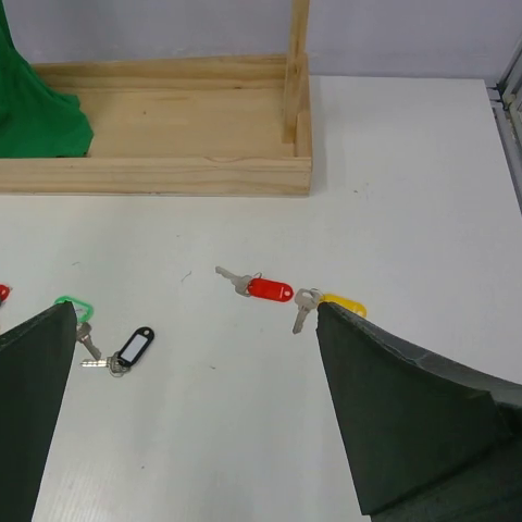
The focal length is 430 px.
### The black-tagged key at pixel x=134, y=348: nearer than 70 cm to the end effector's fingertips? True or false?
true

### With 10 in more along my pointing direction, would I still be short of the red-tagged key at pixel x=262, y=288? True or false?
false

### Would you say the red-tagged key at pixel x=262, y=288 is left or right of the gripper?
right

